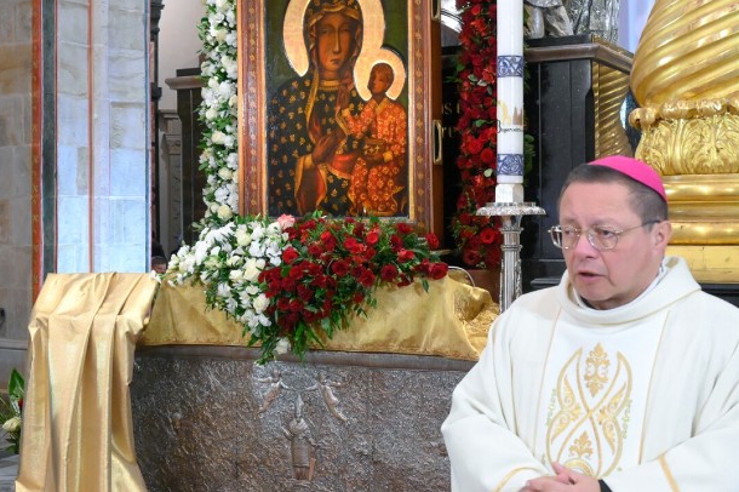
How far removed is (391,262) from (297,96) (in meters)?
1.80

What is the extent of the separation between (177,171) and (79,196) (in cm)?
543

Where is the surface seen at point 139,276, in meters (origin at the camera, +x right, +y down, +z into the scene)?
(-1.00, 0.13, 4.86)

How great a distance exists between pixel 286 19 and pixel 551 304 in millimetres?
3742

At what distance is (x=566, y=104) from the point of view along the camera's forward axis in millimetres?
5124

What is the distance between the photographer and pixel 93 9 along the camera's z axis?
9062 mm

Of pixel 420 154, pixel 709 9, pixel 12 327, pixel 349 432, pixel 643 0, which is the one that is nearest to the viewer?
pixel 709 9

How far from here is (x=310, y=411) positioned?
14.9 feet

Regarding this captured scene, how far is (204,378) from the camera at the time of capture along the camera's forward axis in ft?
15.6

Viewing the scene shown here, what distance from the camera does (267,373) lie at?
182 inches

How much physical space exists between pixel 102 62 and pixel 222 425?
5.15 metres

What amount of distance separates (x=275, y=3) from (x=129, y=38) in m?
3.74

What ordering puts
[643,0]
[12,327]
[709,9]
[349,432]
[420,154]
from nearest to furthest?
[709,9], [349,432], [420,154], [12,327], [643,0]

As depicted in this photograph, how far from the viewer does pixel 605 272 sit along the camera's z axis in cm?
223

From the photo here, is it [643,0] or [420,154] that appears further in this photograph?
[643,0]

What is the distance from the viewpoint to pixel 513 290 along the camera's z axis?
142 inches

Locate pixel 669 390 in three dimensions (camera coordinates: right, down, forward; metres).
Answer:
(0.61, 0.29, 2.23)

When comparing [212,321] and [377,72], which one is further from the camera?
[377,72]

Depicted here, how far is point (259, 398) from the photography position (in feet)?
15.2

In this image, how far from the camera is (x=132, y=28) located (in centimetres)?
934

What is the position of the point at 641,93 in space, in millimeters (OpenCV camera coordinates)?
(848, -474, 3410)

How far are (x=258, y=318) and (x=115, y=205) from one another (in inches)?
199

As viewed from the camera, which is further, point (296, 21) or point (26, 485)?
point (296, 21)
